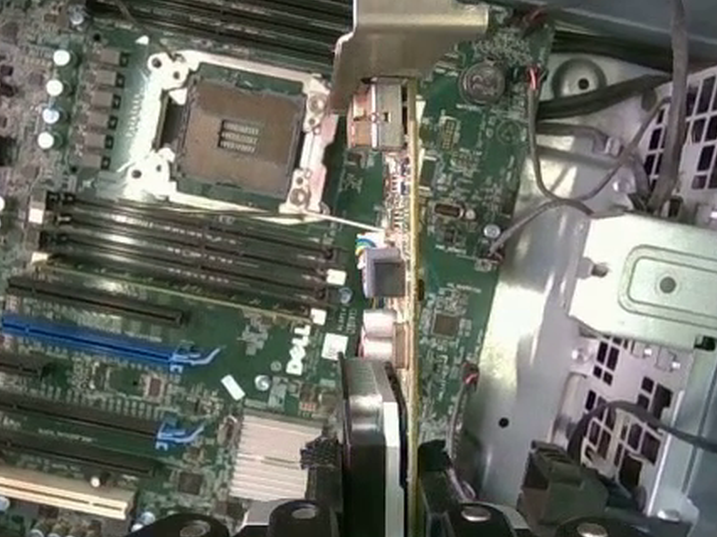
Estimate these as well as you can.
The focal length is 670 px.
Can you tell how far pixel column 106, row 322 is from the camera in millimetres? Approx. 335 mm.
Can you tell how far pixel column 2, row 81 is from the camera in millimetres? Approx. 316 mm.
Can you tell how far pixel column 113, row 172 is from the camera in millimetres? Approx. 329 mm.
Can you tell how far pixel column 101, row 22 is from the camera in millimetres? Approx. 322 mm.
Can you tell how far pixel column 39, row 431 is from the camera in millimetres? Approx. 341 mm.
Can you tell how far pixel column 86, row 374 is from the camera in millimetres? Approx. 340 mm.
